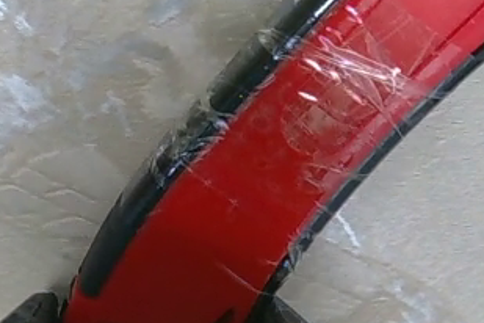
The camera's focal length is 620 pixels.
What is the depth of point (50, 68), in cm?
12.6
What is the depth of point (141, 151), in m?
0.134
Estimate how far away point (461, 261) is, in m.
0.143
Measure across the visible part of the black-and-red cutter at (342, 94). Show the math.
True size ~ 3.0 cm
Endpoints: (271, 27), (394, 142)
Size in the image = sqrt((394 - 271)**2 + (142 - 27)**2) = 168 px
